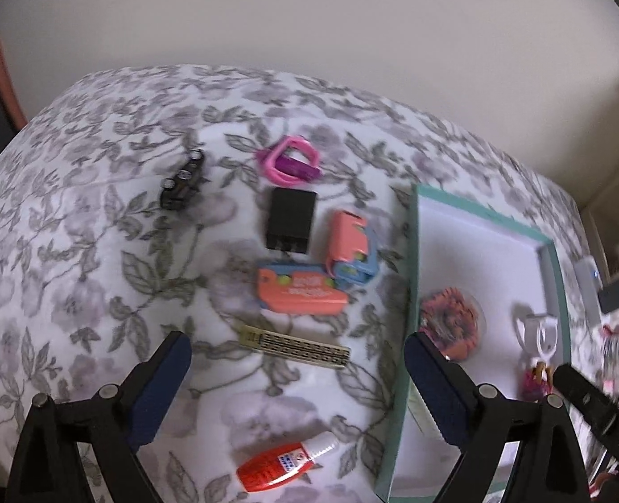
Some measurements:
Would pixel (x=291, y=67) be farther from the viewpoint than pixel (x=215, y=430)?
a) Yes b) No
a

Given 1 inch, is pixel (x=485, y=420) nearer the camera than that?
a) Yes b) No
b

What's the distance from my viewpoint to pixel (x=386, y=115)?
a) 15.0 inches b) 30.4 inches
a

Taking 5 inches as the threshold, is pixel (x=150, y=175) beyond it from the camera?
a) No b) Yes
b

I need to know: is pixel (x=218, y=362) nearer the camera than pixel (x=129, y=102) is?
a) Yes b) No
a

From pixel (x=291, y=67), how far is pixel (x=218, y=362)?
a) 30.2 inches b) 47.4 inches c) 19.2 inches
c

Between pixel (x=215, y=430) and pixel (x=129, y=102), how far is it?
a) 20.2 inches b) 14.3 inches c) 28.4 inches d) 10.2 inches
a

